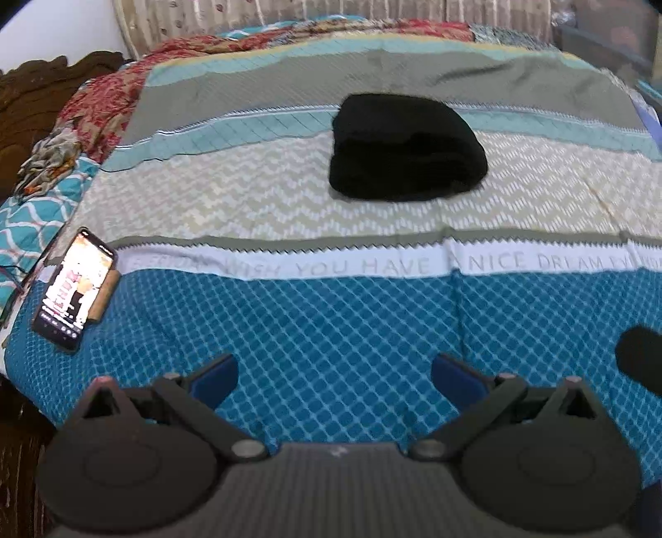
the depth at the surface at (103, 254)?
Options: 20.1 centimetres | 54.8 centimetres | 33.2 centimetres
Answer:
33.2 centimetres
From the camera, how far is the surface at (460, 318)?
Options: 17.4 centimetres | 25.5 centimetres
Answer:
25.5 centimetres
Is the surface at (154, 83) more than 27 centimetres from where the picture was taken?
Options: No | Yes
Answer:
Yes
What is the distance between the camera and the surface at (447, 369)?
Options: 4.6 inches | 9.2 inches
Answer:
4.6 inches
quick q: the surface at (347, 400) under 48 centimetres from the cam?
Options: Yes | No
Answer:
Yes
